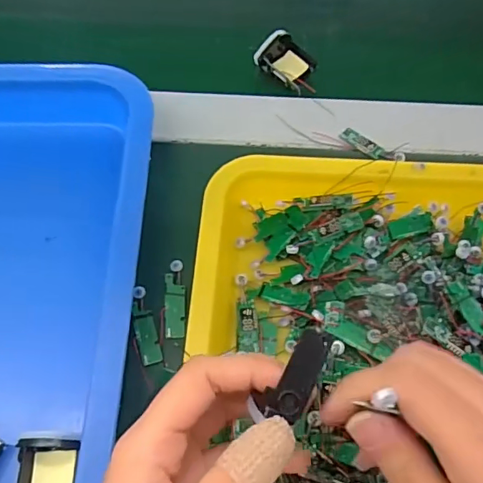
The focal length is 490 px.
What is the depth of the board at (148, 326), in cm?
31.5
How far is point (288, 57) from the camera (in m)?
0.403
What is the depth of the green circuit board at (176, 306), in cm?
32.1
